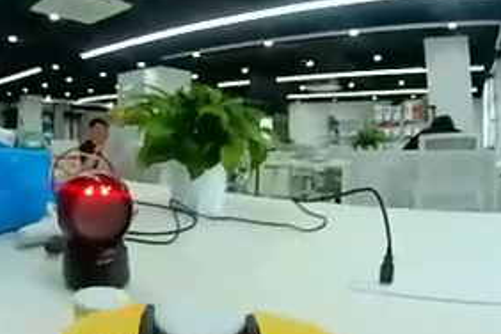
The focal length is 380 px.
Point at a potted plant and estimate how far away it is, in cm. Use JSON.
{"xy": [205, 135], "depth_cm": 82.9}
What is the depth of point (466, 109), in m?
4.355
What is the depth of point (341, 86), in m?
4.909
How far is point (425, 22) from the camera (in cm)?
425.9
